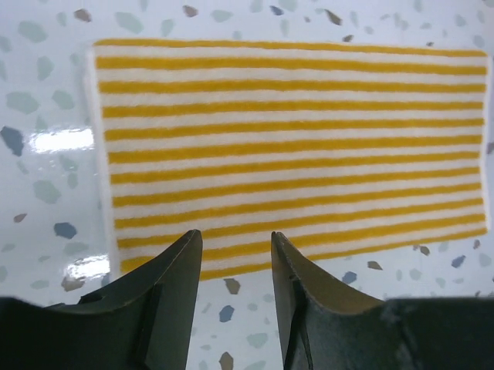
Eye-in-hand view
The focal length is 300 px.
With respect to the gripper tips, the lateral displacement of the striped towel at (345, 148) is 0.10 metres right.
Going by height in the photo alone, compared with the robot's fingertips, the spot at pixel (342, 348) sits lower.
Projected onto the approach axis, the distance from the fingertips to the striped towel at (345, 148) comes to 0.13 metres.
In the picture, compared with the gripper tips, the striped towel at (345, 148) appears higher.
